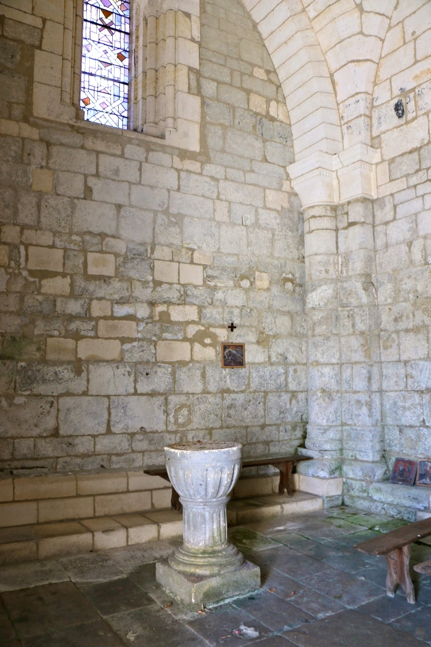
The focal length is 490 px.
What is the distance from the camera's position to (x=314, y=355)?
5.45 metres

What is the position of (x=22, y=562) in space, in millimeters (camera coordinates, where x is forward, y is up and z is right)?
(3355, -1647, -1328)

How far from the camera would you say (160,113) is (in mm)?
5168

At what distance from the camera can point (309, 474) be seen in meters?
5.15

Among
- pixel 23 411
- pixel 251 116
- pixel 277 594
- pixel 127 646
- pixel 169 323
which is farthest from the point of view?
pixel 251 116

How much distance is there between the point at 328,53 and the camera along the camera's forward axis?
5539 millimetres

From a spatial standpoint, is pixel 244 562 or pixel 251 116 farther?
pixel 251 116

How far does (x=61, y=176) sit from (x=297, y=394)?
3362 mm

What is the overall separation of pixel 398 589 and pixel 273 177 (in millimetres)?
4330

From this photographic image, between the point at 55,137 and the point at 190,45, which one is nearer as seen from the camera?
the point at 55,137

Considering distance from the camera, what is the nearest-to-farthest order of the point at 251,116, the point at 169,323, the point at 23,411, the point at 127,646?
the point at 127,646 → the point at 23,411 → the point at 169,323 → the point at 251,116

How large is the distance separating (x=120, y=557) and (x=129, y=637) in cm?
112

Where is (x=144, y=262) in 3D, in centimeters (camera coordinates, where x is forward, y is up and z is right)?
(472, 60, -69)

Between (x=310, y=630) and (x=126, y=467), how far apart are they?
7.78 ft

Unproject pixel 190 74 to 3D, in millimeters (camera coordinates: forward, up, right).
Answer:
(5230, 2669, -263)

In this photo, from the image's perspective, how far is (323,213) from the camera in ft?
18.1

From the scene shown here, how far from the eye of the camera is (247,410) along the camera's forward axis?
17.0 feet

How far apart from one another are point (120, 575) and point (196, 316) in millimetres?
2496

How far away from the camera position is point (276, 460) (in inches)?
193

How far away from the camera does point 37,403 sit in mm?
4109

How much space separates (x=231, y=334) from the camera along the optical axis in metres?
5.16

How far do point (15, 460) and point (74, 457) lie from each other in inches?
18.9
